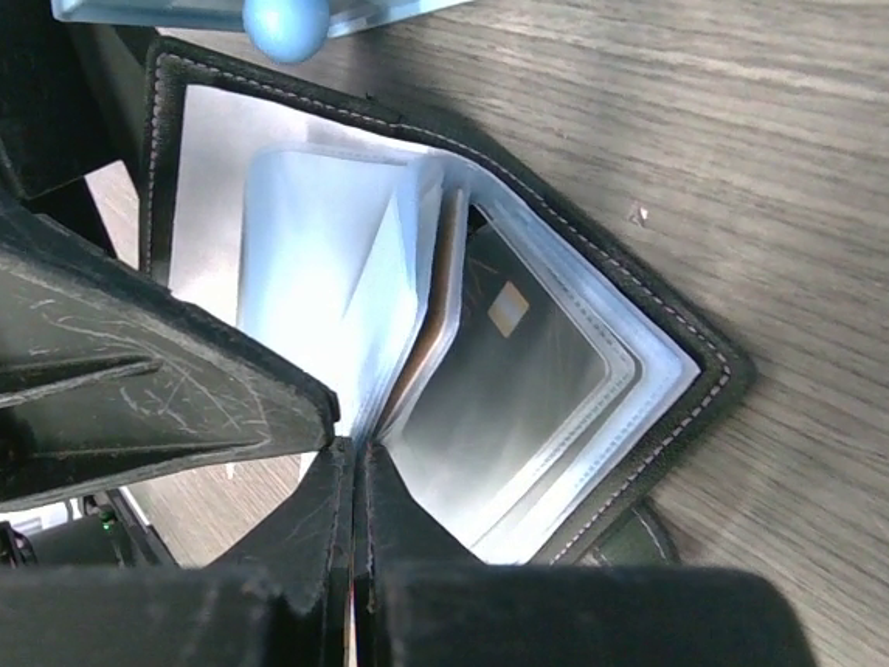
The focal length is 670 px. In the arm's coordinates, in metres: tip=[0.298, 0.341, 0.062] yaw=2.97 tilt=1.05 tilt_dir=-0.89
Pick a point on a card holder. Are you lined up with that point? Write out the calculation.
Card holder: at (551, 376)
Spot straight below the gripper: (453, 423)
Error right in the image ≈ 0.025 m
Error up in the image ≈ 0.016 m
Image right, in the arm's axes = (cos(yaw), sin(yaw)) = (cos(2.97), sin(2.97)) = (-0.985, 0.171)
Image up, in the arm's axes = (-sin(yaw), cos(yaw)) = (-0.171, -0.985)
Move = error right · image right + error up · image up = 0.025 · (-0.985, 0.171) + 0.016 · (-0.171, -0.985) = (-0.027, -0.011) m
New position = tip + move = (0.298, 0.341) + (-0.027, -0.011) = (0.271, 0.330) m
Distance to move = √((-0.027)² + (-0.011)²) = 0.029 m
Lined up (within 0.02 m)? 0.029 ≥ 0.02, so no
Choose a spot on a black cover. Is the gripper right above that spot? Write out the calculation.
Black cover: at (185, 65)
Spot straight below the gripper: (453, 423)
Error right in the image ≈ -0.059 m
Error up in the image ≈ 0.085 m
Image right, in the arm's axes = (cos(yaw), sin(yaw)) = (cos(2.97), sin(2.97)) = (-0.985, 0.171)
Image up, in the arm's axes = (-sin(yaw), cos(yaw)) = (-0.171, -0.985)
Move = error right · image right + error up · image up = -0.059 · (-0.985, 0.171) + 0.085 · (-0.171, -0.985) = (0.044, -0.094) m
New position = tip + move = (0.298, 0.341) + (0.044, -0.094) = (0.342, 0.247) m
Distance to move = √(0.044² + (-0.094)²) = 0.104 m
Lined up (within 0.02 m)? 0.104 ≥ 0.02, so no
